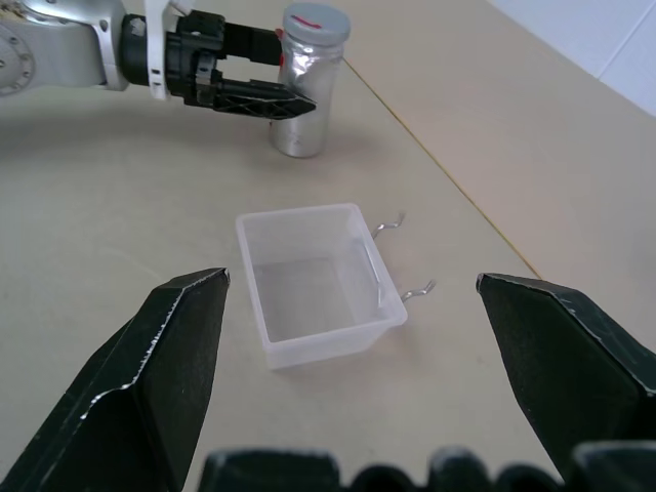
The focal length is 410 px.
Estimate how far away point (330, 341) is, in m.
0.207
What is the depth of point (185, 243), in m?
0.267
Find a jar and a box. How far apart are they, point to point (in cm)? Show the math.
Jar: at (304, 86), depth ≈ 30.5 cm
Box: at (317, 281), depth ≈ 26.0 cm
Gap in the image plane ≈ 14.4 cm
Depth gap = 30.5 − 26.0 = 4.5 cm
Total distance = √(gap in the image plane² + depth gap²) = √(14.4² + 4.5²) = 15.1 cm
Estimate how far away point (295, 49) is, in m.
0.286
